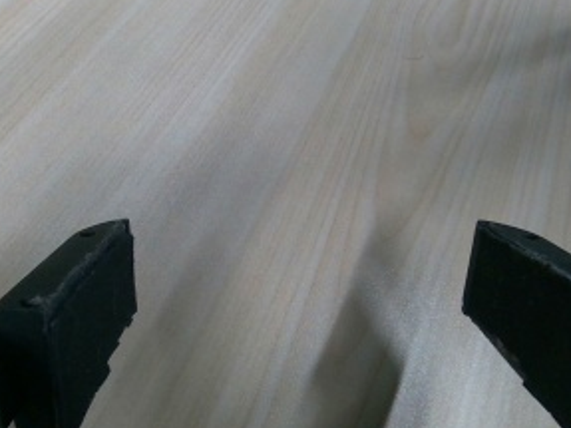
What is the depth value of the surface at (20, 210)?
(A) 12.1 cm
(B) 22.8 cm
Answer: (A) 12.1 cm
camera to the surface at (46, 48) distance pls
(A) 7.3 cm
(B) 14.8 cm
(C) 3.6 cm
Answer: (B) 14.8 cm
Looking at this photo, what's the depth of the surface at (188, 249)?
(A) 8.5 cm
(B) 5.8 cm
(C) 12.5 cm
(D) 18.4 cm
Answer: (C) 12.5 cm
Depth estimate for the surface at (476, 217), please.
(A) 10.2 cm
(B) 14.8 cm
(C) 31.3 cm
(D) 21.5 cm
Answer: (B) 14.8 cm
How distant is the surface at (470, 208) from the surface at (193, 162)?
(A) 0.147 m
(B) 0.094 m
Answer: (B) 0.094 m
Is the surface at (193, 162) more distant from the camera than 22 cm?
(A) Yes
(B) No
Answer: (B) No
